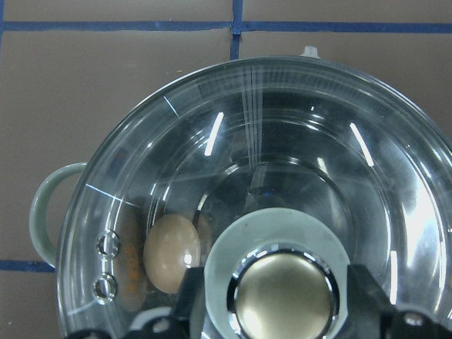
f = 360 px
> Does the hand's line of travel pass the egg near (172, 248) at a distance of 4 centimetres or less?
nope
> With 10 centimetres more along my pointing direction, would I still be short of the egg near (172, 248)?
nope
